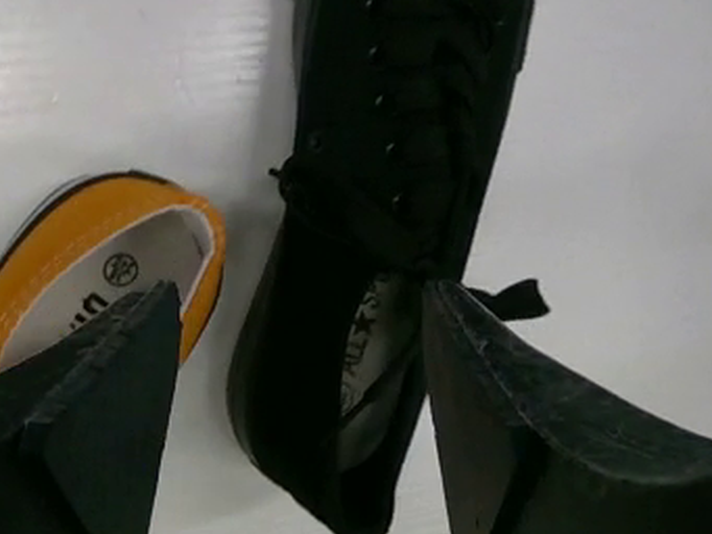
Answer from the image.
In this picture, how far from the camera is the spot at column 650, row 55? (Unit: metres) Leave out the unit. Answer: 0.358
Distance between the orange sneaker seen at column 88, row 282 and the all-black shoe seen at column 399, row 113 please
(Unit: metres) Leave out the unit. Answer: 0.113
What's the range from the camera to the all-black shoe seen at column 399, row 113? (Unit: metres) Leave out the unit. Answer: 0.260
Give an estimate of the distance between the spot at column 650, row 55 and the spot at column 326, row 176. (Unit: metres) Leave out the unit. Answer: 0.184
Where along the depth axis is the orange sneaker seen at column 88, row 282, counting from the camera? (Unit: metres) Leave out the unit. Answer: 0.260
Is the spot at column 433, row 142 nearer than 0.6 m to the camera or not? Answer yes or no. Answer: Yes.
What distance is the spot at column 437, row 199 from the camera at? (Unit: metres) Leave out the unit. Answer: 0.259
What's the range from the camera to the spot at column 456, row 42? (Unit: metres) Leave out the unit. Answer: 0.264
